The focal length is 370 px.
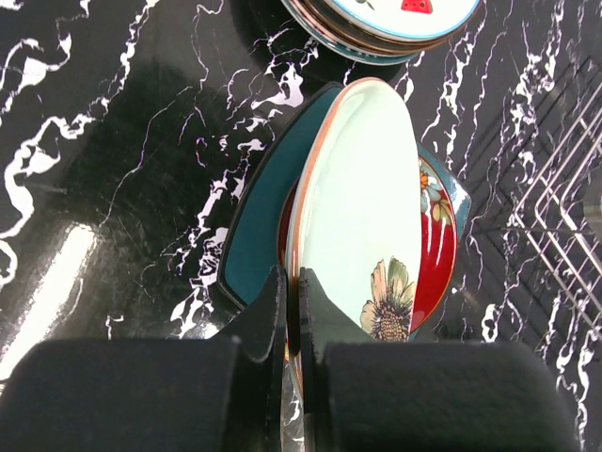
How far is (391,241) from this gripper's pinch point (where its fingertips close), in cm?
9.0

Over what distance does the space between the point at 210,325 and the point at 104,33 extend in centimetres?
23.0

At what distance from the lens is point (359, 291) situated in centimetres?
20.2

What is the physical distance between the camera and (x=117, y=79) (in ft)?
0.876

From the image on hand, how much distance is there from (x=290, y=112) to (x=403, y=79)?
0.442 feet

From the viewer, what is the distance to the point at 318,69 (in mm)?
333

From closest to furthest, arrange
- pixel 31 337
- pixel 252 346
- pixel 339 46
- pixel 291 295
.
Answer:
1. pixel 252 346
2. pixel 291 295
3. pixel 31 337
4. pixel 339 46

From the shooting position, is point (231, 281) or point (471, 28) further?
point (471, 28)

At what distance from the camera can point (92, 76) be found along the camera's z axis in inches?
10.27

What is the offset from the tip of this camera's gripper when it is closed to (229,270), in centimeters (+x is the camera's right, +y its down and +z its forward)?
(-4.6, 0.7, 8.9)

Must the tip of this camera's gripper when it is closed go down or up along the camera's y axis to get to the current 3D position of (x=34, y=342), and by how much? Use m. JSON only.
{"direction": "down", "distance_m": 0.054}

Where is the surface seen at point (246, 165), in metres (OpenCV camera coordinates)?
(-0.045, -0.053, 0.301)

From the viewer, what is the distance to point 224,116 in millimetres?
296

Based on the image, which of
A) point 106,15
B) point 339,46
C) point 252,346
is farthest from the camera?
point 339,46

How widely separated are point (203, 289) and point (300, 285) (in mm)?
180

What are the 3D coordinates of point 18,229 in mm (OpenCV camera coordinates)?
(-186, 0, 238)

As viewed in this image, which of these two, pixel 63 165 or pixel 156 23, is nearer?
pixel 63 165

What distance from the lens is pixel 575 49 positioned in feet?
1.599

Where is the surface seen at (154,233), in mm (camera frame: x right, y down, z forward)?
(-109, 3, 270)

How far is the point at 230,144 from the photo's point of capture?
11.69 inches

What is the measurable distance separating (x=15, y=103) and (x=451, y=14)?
0.345 m

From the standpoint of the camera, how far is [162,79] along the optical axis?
0.917 ft

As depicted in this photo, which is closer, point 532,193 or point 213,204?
point 213,204

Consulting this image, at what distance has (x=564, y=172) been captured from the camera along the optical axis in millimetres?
461

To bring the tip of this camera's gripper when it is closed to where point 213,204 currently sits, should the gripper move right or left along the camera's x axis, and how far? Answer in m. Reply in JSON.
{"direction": "left", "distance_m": 0.068}

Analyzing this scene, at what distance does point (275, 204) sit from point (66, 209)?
0.143m

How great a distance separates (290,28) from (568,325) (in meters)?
0.463
